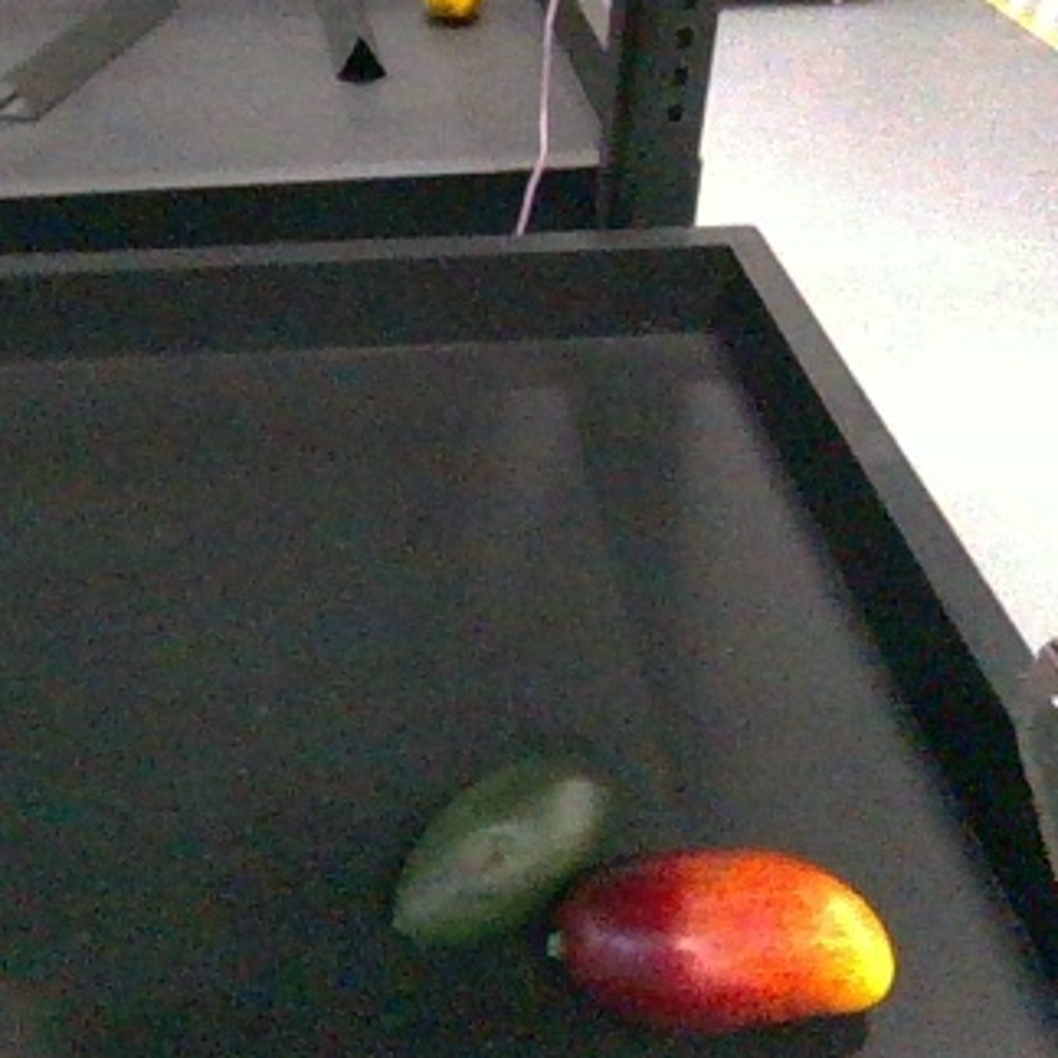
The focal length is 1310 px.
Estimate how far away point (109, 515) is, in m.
0.743
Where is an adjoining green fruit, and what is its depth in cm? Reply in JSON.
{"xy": [502, 846], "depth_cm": 50.0}
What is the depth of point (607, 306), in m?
0.881
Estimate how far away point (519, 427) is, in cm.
81.0
